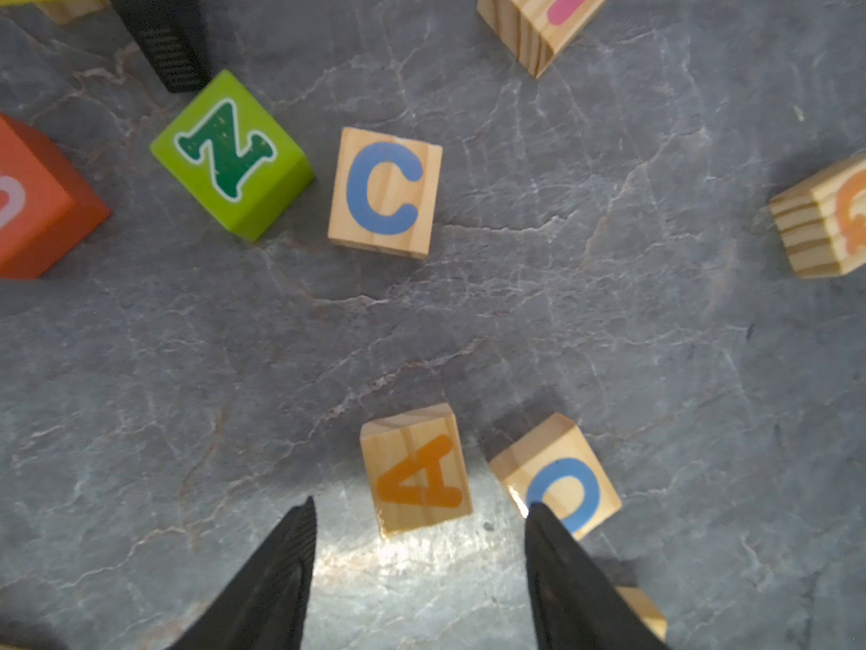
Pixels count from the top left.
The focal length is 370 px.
Distance, please: fingertips to the block at pixel (414,466).
17 millimeters, roughly.
